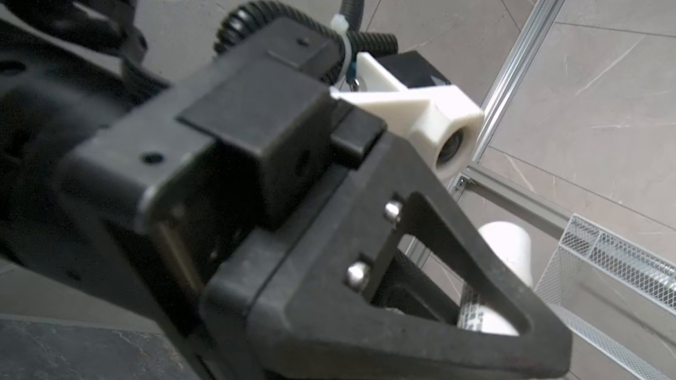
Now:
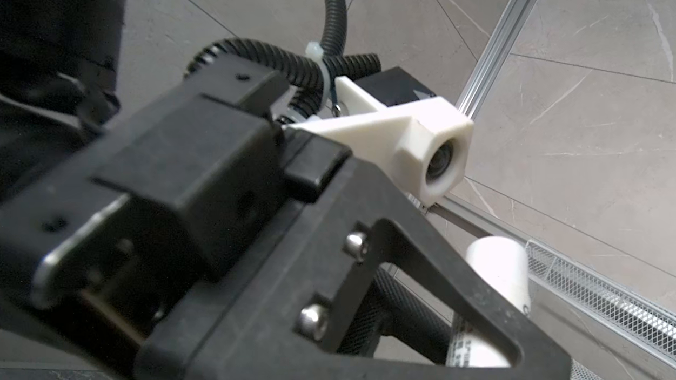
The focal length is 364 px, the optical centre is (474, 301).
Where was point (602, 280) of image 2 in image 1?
[650, 258]
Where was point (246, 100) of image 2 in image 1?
moved
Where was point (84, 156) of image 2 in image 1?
moved
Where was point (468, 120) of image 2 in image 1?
moved
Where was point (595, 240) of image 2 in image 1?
[643, 217]
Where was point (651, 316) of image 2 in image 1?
out of view
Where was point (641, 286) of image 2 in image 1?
out of view
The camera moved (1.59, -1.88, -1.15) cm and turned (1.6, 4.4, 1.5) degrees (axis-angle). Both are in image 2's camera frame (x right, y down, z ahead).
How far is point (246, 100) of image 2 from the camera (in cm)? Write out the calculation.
In image 1: it moved, so can't triangulate
Depth ~ 8.0 cm
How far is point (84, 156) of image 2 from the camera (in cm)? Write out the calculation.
In image 1: it moved, so can't triangulate
Depth ~ 6.3 cm
